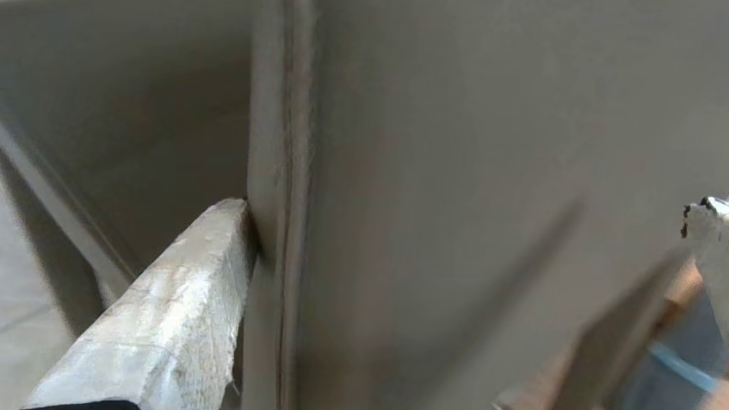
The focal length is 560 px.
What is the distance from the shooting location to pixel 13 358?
854 millimetres

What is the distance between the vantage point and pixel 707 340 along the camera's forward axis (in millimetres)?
763

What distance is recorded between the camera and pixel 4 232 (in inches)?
41.14

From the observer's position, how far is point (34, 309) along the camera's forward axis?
0.924m

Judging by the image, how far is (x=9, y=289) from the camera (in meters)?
0.950
